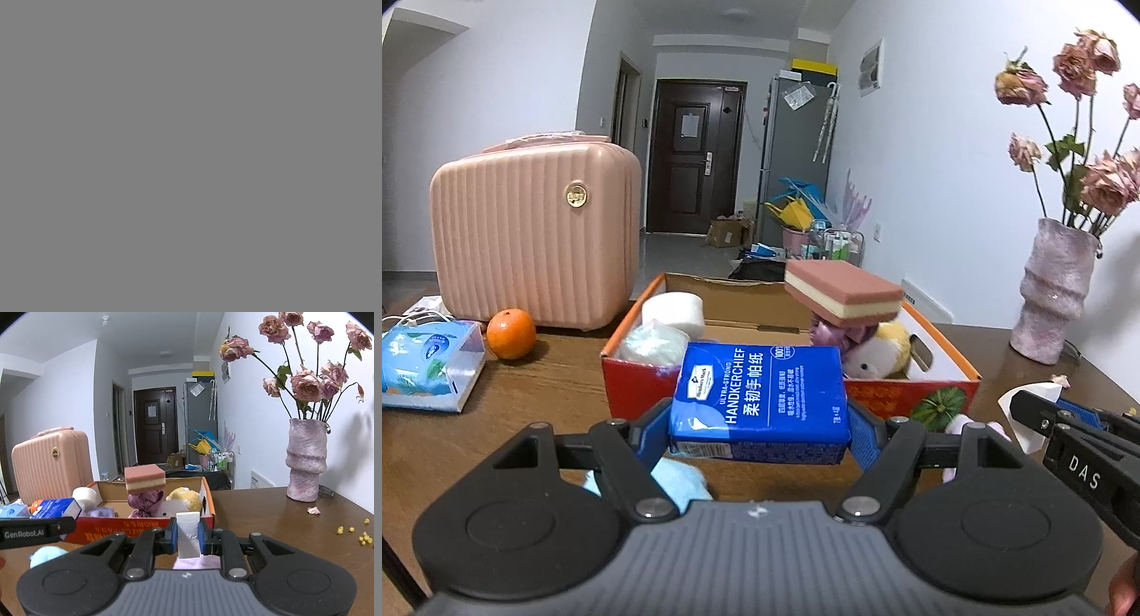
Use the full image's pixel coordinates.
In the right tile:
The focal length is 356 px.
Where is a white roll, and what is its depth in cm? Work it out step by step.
Location: (672, 308)
Edge pixels: (644, 301), (704, 320)
Size in pixels = √((704 − 644)² + (320 − 301)²) = 63 px
Actual size ≈ 5.8 cm
Distance = focal length × actual size / size in pixels = 356 × 5.8 / 63 = 32.8 cm
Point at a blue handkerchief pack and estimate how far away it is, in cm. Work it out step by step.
Location: (758, 395)
Edge pixels: (672, 400), (847, 406)
Size in pixels = √((847 − 672)² + (406 − 400)²) = 175 px
Actual size ≈ 7.0 cm
Distance = focal length × actual size / size in pixels = 356 × 7.0 / 175 = 14.2 cm
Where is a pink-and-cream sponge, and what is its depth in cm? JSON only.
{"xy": [844, 294], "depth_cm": 27.1}
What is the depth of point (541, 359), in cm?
35.3
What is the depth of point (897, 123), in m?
1.501
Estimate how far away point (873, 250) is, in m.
1.826
